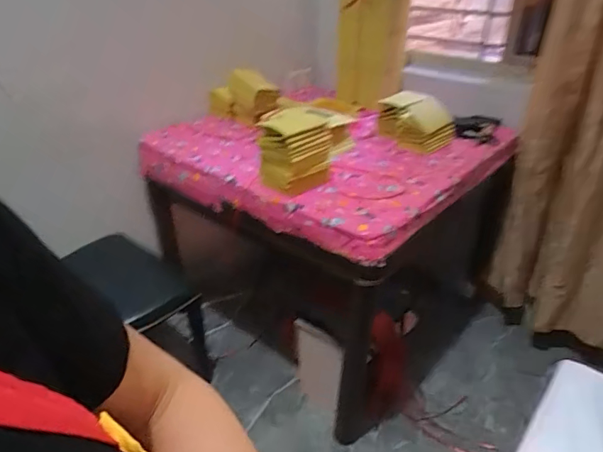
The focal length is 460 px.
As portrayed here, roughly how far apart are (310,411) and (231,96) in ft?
3.987

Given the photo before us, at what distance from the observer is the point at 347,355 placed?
58.90 inches

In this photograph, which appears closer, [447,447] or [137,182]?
[447,447]

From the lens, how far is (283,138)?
1.155m

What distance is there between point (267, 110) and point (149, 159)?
0.461m

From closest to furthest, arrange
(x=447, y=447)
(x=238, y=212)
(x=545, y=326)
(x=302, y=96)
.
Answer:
1. (x=238, y=212)
2. (x=447, y=447)
3. (x=545, y=326)
4. (x=302, y=96)

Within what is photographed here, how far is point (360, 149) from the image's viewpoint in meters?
1.605

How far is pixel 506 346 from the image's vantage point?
1861 millimetres

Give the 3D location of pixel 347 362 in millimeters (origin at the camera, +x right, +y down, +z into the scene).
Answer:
(150, 448, 1508)

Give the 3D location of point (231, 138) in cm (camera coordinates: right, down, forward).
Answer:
(-24.7, -31.2, 161.4)

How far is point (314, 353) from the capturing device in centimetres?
157.0

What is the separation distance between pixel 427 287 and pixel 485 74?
3.168 feet

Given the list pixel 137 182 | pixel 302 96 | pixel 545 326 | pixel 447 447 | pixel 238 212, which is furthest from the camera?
pixel 302 96

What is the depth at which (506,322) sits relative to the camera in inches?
79.96

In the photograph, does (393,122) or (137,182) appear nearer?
(393,122)

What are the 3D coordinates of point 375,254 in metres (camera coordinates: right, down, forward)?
(0.175, 0.067, 1.079)

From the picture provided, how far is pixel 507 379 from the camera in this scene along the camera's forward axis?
1750mm

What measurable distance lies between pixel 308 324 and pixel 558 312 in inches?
38.91

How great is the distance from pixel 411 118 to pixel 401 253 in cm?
55.1

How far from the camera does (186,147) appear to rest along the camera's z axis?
152.6 centimetres

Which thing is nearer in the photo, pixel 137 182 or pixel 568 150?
pixel 568 150

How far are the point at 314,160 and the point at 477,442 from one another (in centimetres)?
109.7

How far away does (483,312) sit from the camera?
207.3cm
